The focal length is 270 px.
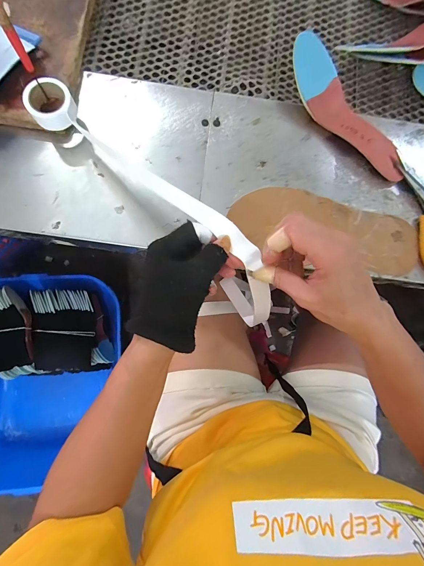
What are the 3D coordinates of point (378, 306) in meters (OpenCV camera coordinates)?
(0.143, 0.020, 0.236)

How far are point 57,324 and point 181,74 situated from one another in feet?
2.584

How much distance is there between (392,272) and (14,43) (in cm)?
50.0

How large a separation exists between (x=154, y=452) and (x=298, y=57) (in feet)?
1.979

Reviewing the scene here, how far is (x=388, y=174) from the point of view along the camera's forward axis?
14.61 inches

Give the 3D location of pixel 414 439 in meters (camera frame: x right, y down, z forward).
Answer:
(0.207, 0.160, 0.281)

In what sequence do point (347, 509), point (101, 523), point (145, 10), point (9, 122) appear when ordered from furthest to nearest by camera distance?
point (145, 10)
point (9, 122)
point (101, 523)
point (347, 509)

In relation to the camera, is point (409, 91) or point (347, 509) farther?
point (409, 91)

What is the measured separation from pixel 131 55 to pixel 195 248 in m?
0.357

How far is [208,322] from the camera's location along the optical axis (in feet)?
1.488

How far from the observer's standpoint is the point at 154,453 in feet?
1.446

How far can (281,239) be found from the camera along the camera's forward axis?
0.227m

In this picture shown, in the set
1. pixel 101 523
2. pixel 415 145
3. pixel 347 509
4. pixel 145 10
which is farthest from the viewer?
pixel 145 10

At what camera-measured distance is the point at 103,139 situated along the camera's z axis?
37.1cm

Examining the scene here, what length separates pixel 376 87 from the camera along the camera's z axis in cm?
43.8

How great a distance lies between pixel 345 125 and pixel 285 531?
0.447 m

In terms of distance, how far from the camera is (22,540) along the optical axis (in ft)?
0.707

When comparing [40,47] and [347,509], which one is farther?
[40,47]

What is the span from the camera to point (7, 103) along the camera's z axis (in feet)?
1.139

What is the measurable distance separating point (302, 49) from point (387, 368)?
15.49 inches

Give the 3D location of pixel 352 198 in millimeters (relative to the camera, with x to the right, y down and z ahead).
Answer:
(190, -114, 372)

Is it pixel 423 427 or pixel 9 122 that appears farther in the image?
pixel 9 122

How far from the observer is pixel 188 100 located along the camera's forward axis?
0.385 m
